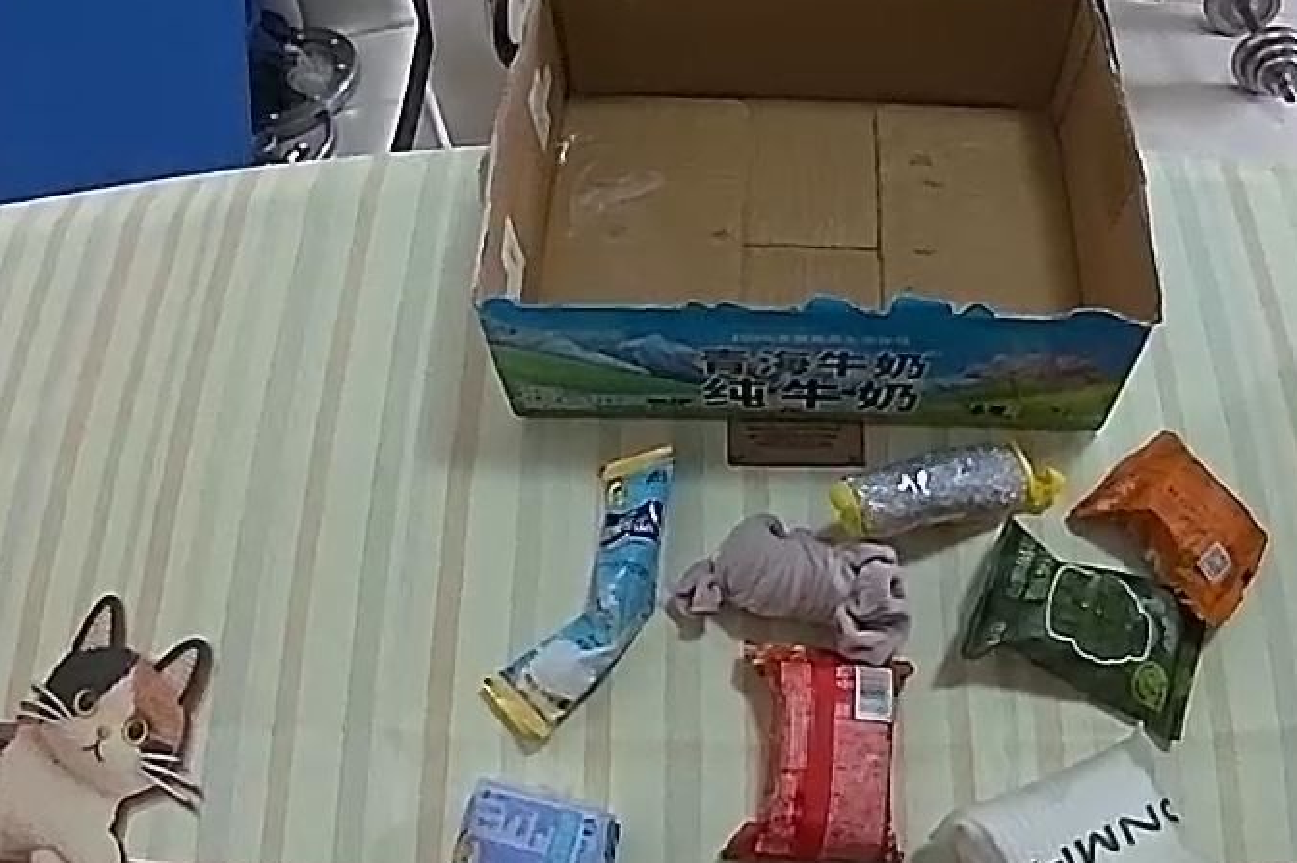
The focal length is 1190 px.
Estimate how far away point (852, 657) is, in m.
0.56
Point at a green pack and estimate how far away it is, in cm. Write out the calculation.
Position in the image: (1118, 636)
Opposite edges: (1067, 681), (1115, 571)
Apparent span = sqrt((1115 - 1067)**2 + (681 - 571)**2) = 120 px
True span ~ 6.0 cm
Distance = focal length * true span / apparent span = 1190 * 6.0 / 120 = 59.5 cm
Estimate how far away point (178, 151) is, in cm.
101.9
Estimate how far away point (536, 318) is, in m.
0.55
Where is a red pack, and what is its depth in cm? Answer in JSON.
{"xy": [829, 715], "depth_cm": 53.8}
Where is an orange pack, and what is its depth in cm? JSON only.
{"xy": [1184, 515], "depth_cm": 57.1}
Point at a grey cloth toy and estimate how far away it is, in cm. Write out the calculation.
Position in the image: (787, 575)
Opposite edges: (705, 560), (910, 613)
Apparent span = sqrt((910 - 705)**2 + (613 - 560)**2) = 212 px
True span ~ 10.1 cm
Distance = focal length * true span / apparent span = 1190 * 10.1 / 212 = 56.7 cm
